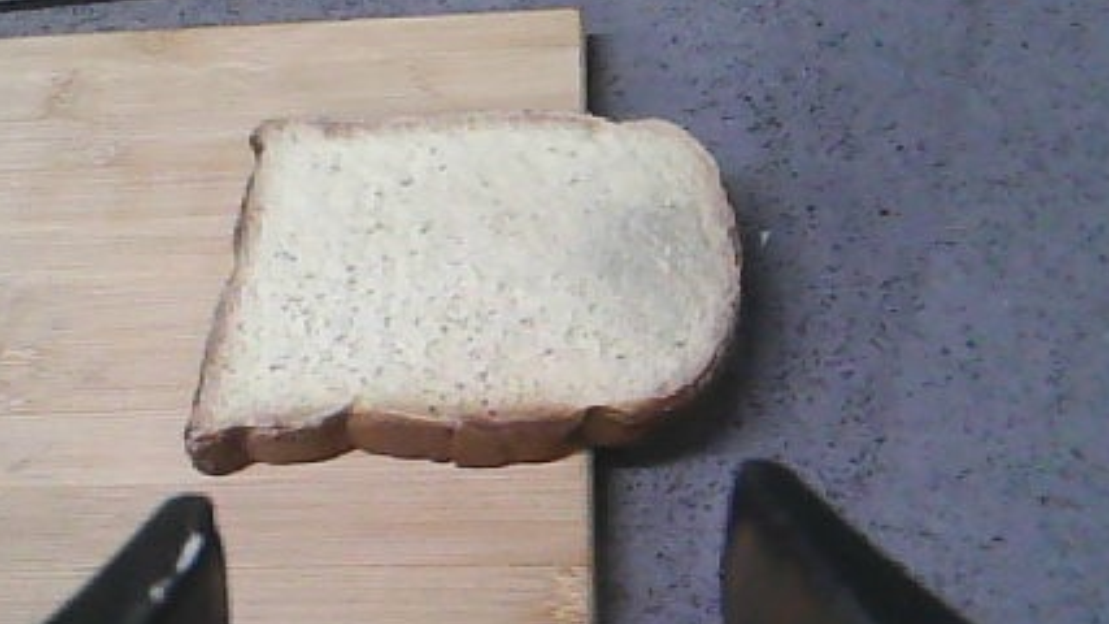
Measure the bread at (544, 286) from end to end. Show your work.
Physical size ≈ 13.6 cm
Endpoints: (222, 296), (739, 281)
Size in pixels = √((739 − 222)² + (296 − 281)²) = 517 px
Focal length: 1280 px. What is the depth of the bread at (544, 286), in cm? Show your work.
Depth = focal length × physical size / size in pixels = 1280 × 13.6 / 517 = 33.7 cm
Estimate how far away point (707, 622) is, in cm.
30.4
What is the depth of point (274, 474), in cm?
32.7
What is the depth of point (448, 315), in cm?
33.1
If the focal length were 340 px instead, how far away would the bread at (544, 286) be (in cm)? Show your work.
Depth = focal length × physical size / size in pixels = 340 × 13.6 / 517 = 8.9 cm
